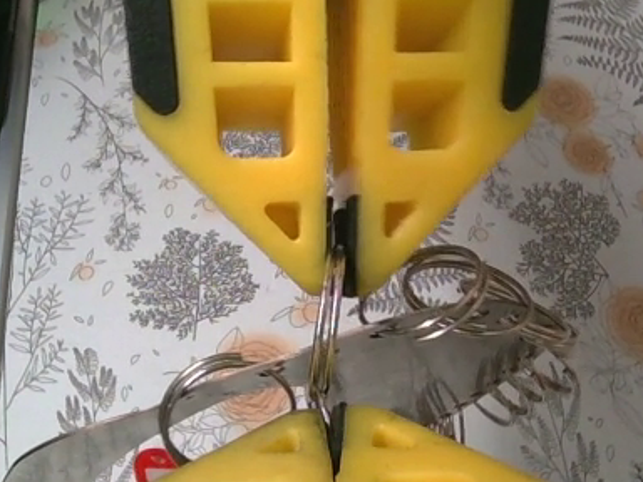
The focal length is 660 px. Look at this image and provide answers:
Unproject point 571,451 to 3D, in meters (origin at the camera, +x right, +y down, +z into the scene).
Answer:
(0.112, 0.093, 0.296)

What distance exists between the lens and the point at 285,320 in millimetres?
320

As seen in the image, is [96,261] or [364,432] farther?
[96,261]

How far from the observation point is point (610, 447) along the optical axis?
29.7 cm

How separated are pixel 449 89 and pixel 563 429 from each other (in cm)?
25.2

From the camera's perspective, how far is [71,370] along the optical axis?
303 mm

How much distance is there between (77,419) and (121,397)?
2.0 centimetres

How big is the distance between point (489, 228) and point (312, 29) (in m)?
0.283

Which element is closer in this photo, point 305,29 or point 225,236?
point 305,29

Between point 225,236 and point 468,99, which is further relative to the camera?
point 225,236

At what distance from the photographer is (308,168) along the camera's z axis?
0.090 m

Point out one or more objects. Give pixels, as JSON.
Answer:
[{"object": "keyring", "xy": [327, 295]}]

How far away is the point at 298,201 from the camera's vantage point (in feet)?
0.301

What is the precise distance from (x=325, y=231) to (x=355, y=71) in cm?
2.3

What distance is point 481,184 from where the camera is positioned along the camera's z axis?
0.365 metres

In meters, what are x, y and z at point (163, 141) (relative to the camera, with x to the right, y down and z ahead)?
(-0.021, -0.013, 0.086)

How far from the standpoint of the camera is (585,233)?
1.155ft

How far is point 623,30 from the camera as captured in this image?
0.433m
